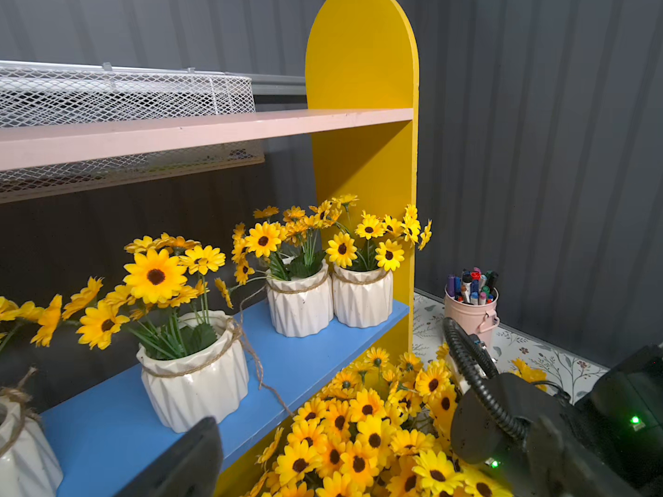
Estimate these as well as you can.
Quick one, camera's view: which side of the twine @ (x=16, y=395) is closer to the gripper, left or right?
Right.
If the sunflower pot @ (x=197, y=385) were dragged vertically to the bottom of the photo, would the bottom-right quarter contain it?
No.
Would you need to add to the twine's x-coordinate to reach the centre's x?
Yes.
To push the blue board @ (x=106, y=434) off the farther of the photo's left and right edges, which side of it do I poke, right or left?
Left.
